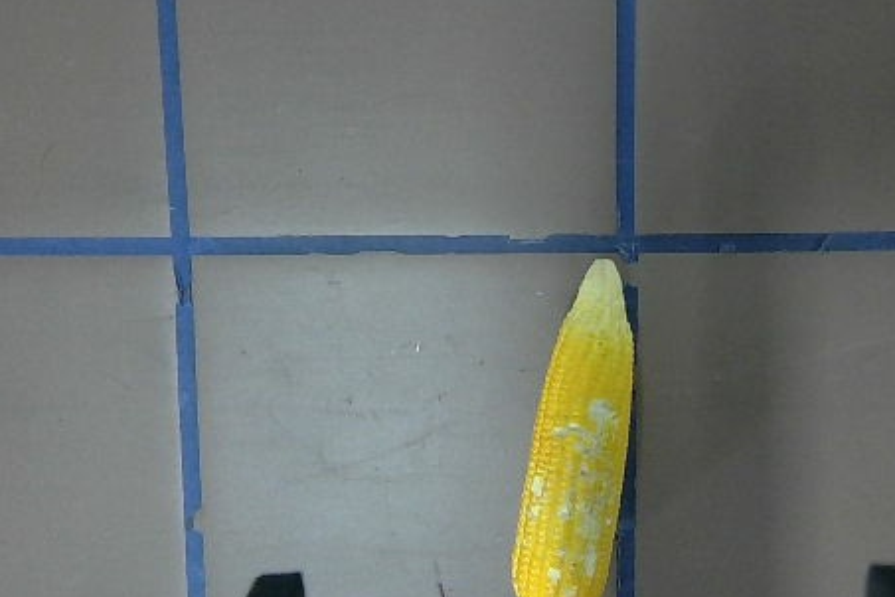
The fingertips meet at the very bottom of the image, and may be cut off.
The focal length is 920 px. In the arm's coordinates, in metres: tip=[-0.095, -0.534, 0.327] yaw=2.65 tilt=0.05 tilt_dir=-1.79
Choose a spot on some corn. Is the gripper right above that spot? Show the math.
Corn: at (569, 507)
Going straight down, the gripper lands at: (543, 326)
Error right in the image ≈ 0.011 m
Error up in the image ≈ -0.084 m
Image right, in the arm's axes = (cos(yaw), sin(yaw)) = (cos(2.65), sin(2.65)) = (-0.882, 0.472)
Image up, in the arm's axes = (-sin(yaw), cos(yaw)) = (-0.472, -0.882)
Move = error right × image right + error up × image up = 0.011 × (-0.882, 0.472) + (-0.084) × (-0.472, -0.882) = (0.030, 0.079) m
Target = tip + move = (-0.095, -0.534) + (0.030, 0.079) = (-0.065, -0.455) m
Length of the move = √(0.030² + 0.079²) = 0.085 m
Lined up (within 0.02 m)? 0.085 ≥ 0.02, so no
